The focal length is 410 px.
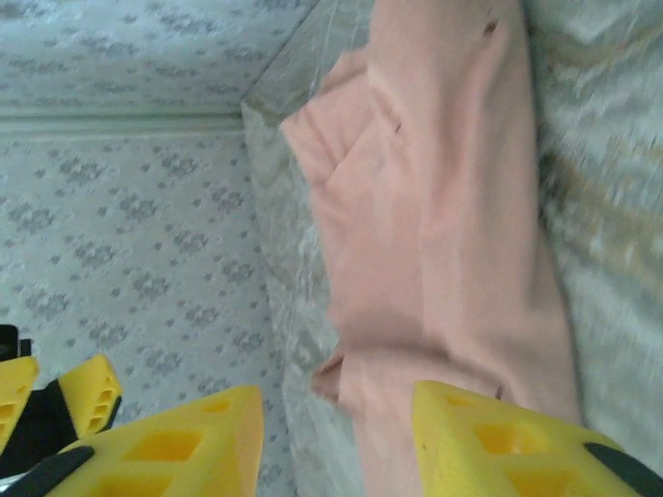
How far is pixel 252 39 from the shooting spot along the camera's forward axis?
398mm

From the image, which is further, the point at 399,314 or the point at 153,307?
the point at 153,307

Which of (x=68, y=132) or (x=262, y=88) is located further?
(x=68, y=132)

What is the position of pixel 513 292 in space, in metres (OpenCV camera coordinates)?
(0.081, 0.020, 0.181)

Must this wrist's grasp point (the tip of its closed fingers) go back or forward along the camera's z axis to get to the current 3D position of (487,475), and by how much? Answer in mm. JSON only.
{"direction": "back", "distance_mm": 37}

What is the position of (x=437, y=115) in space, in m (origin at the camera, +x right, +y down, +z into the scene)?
(0.046, -0.059, 0.178)

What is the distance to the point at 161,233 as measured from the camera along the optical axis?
596 millimetres

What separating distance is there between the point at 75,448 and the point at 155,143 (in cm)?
59.8

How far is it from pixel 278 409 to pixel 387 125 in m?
0.578

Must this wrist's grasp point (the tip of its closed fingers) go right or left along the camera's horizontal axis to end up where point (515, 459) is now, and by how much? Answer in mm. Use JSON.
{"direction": "right", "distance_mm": 26}

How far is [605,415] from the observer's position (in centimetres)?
17.0

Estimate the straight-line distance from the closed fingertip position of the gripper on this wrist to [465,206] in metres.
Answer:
0.119

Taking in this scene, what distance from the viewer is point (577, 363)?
178 mm

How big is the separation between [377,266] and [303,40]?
227 millimetres

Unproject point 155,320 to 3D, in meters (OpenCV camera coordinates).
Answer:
(-0.261, 0.105, 0.594)

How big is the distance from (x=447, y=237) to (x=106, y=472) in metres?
0.172

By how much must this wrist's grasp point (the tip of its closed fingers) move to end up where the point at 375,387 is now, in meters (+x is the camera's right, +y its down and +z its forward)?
(0.026, 0.054, 0.166)

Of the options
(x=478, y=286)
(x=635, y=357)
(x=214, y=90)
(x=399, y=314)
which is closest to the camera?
(x=635, y=357)

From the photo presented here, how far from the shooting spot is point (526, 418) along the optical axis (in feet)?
0.235

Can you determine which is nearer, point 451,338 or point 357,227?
point 451,338

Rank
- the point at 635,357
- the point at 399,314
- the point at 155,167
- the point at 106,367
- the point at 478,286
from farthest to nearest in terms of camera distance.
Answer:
the point at 155,167 → the point at 106,367 → the point at 399,314 → the point at 478,286 → the point at 635,357

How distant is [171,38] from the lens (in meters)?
0.378

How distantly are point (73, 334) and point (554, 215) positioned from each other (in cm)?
60.1

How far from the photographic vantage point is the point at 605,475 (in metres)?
0.055

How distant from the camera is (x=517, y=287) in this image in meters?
0.180

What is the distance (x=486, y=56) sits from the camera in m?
0.162

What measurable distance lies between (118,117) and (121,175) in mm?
79
